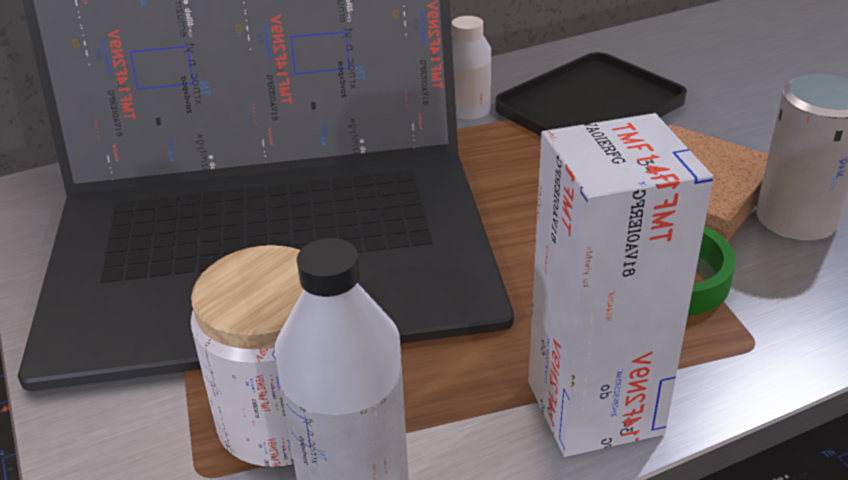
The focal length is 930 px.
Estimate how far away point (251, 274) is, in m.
0.562
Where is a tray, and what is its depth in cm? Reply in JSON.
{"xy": [589, 94], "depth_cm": 96.4}
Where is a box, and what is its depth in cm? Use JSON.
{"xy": [613, 277], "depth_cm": 50.8}
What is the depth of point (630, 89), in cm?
97.0
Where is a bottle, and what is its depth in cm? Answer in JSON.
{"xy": [341, 373], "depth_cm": 46.3}
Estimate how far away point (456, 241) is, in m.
0.756
